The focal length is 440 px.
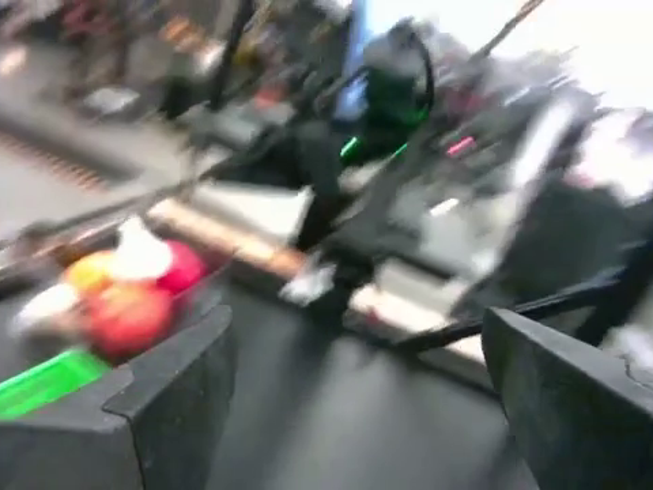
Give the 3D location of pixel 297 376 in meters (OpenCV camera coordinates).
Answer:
(-0.038, 0.171, 0.571)

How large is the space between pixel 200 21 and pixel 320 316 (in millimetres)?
4173

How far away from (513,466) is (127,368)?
61.9 cm

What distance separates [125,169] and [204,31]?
68.47 inches

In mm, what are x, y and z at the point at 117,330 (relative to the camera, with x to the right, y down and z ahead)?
(-227, 93, 474)

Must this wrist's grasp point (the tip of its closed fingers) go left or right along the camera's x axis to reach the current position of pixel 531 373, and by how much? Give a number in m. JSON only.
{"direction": "right", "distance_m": 0.031}

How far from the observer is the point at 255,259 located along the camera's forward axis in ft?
2.65

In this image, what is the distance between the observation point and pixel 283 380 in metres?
0.56

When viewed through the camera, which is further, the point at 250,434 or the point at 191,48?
the point at 191,48

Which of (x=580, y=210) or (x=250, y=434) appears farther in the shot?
(x=580, y=210)

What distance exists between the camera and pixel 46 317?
0.47m

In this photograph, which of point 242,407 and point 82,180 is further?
point 82,180

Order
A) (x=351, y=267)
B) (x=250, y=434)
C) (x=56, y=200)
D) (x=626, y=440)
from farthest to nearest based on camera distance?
1. (x=56, y=200)
2. (x=351, y=267)
3. (x=250, y=434)
4. (x=626, y=440)

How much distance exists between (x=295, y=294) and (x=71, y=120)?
385.5 centimetres

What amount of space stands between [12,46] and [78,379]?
17.472ft

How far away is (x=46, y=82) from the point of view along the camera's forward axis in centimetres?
417.9

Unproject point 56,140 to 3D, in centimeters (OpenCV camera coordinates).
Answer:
(-200.7, -77.2, 323.9)

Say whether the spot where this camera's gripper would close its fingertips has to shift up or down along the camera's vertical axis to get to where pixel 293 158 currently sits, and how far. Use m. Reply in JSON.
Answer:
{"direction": "up", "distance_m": 0.099}

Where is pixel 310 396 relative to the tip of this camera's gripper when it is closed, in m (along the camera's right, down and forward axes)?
(-0.029, 0.169, 0.436)

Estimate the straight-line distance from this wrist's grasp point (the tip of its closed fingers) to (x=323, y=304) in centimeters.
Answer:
61.9

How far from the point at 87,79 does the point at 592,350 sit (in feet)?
16.45

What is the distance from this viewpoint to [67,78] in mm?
4262

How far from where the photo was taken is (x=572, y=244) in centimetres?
154.4

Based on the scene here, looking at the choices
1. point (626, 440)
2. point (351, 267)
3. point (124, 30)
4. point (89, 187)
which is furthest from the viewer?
point (124, 30)

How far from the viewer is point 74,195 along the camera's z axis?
2625mm

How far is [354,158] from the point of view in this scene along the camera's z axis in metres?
0.45

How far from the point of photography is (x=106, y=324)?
475mm
